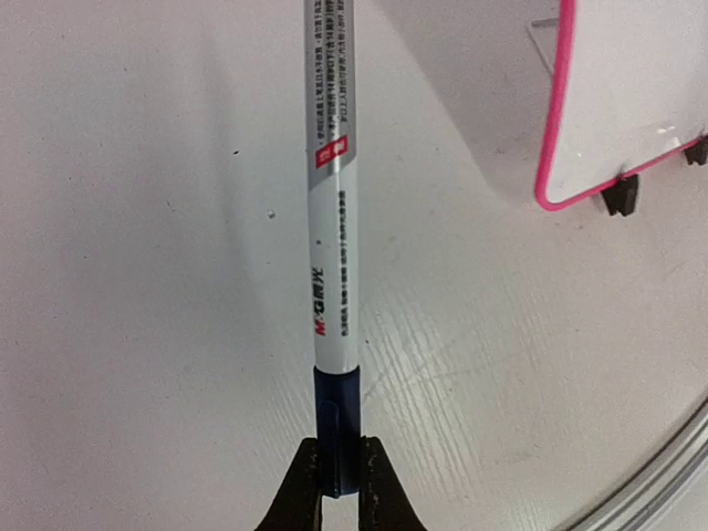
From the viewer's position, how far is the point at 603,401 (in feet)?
0.78

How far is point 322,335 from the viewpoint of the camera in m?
0.08

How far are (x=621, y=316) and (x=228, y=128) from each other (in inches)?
12.44

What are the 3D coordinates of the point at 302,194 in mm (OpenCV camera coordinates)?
(-24, -37, 214)

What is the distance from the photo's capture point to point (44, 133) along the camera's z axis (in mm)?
194

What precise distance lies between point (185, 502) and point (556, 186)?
304 millimetres

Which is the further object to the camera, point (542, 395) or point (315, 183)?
point (542, 395)

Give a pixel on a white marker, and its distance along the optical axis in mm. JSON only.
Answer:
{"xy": [332, 188], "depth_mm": 72}

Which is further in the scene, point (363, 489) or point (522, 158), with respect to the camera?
point (522, 158)

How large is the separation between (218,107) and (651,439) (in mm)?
454

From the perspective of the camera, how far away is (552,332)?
231 millimetres

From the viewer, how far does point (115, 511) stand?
0.623ft

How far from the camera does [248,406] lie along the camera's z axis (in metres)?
0.21

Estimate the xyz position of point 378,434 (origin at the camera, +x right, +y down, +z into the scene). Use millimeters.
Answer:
(21, 108, 214)

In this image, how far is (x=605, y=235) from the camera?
241 millimetres

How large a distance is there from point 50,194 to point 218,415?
0.18 m

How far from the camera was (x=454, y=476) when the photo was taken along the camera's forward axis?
21.9 cm
